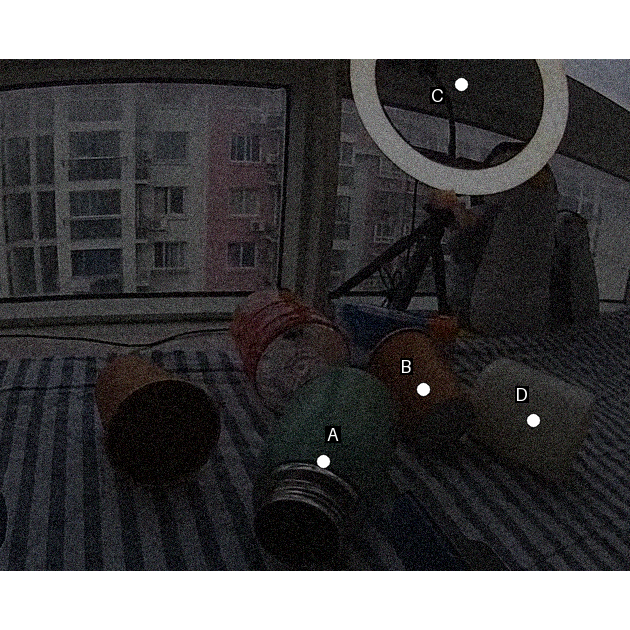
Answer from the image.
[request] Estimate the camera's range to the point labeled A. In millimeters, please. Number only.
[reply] 224
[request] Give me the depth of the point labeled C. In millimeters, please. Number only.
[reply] 582
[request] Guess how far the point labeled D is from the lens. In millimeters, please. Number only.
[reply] 321
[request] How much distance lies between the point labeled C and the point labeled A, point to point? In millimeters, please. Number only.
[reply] 571
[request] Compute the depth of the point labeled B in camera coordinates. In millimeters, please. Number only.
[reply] 350
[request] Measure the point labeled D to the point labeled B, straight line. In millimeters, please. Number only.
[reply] 91
